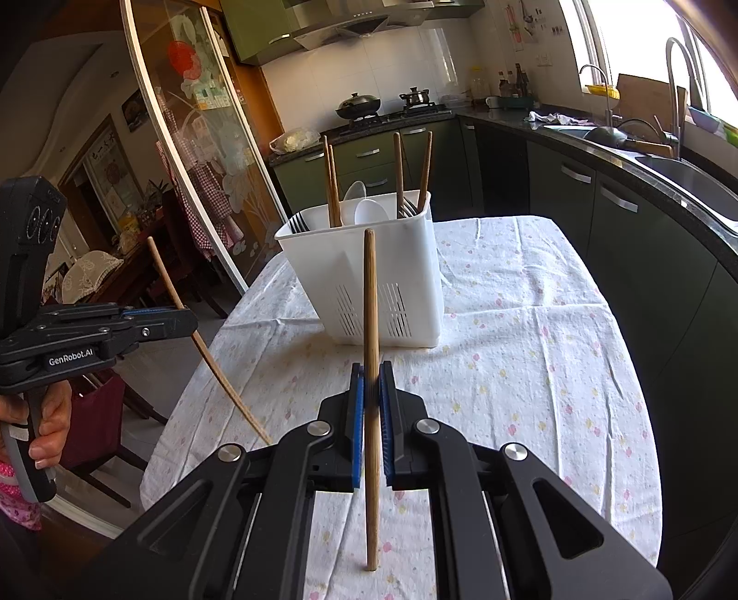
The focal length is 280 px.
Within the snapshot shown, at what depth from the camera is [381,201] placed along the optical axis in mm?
263

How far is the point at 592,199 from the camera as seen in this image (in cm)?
53.2

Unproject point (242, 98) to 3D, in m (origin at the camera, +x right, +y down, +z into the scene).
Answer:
(-0.828, -1.381, 1.397)

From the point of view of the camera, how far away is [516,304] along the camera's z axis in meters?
0.314

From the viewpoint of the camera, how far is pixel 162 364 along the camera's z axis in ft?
5.487

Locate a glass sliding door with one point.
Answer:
(194, 153)

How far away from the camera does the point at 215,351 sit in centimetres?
41.4

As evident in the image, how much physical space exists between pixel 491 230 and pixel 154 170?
318.6 cm

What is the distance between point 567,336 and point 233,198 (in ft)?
4.904

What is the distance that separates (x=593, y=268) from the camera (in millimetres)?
611

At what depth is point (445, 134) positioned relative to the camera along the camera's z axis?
1.536m

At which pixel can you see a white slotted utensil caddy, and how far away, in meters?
[407,265], 0.235 meters

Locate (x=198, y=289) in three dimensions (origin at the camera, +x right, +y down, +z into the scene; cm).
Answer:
(-117.3, -10.7, 174.0)

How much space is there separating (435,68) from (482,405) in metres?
2.440

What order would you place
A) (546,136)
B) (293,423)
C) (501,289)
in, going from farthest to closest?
(546,136) > (501,289) > (293,423)

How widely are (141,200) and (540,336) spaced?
3.617 metres

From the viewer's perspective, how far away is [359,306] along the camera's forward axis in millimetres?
289

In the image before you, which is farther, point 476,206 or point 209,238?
point 476,206
